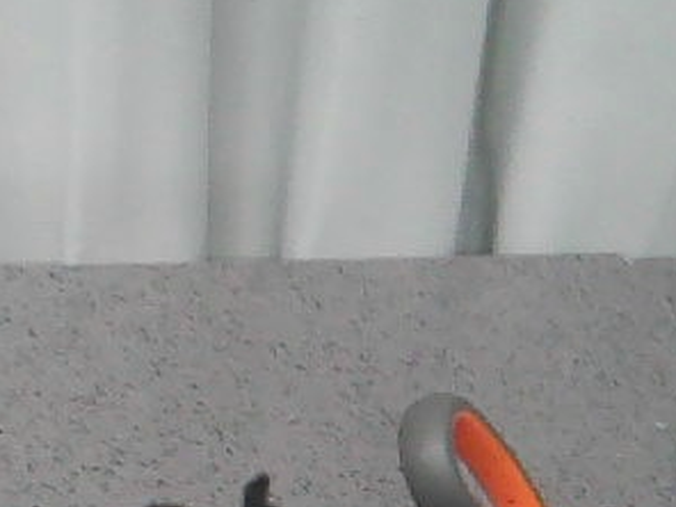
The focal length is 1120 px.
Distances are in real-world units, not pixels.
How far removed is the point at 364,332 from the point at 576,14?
0.174m

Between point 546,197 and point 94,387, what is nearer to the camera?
point 94,387

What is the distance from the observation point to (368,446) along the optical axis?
0.465 m

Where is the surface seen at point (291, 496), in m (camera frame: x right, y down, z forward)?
(-0.018, 0.094, 0.435)

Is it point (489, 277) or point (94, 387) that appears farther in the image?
point (489, 277)

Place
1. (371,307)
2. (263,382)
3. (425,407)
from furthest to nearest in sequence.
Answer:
(371,307) → (263,382) → (425,407)

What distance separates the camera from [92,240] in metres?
0.523

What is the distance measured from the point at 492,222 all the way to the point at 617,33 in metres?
0.120

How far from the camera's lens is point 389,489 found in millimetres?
447

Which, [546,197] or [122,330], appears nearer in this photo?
[122,330]

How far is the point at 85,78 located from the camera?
464 millimetres

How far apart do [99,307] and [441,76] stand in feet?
0.624

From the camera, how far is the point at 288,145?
0.540 metres

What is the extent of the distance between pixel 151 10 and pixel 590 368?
0.836ft

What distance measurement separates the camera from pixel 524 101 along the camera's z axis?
0.565m

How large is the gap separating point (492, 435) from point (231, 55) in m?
0.303

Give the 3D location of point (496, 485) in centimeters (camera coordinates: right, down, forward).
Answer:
(3.6, 5.3, 26.2)

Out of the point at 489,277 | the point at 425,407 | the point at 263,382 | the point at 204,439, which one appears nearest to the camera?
the point at 425,407

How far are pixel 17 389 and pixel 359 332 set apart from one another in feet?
0.525

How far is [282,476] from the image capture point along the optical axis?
1.455ft

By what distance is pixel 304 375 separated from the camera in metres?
0.495

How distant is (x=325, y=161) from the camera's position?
0.534 m

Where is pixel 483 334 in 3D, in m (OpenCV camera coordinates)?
(0.068, 0.038, 0.540)
